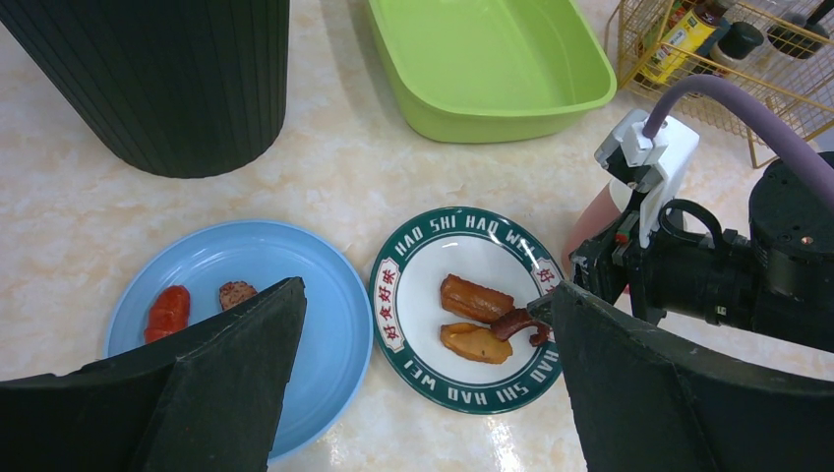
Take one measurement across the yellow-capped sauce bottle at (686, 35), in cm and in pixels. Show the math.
Physical size ≈ 3.8 cm
Opposite edges: (675, 25), (698, 47)
Size in the image = √((698 − 675)² + (47 − 25)²) = 32 px
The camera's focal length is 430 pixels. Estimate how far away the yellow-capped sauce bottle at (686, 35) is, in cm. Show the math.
Distance from the camera = focal length × physical size / size in the image = 430 × 3.8 / 32 = 51.1 cm
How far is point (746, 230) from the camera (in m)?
0.56
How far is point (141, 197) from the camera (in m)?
0.39
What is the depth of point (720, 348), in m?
0.46
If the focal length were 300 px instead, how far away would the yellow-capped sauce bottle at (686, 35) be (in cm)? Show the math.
Distance from the camera = focal length × physical size / size in the image = 300 × 3.8 / 32 = 35.6 cm
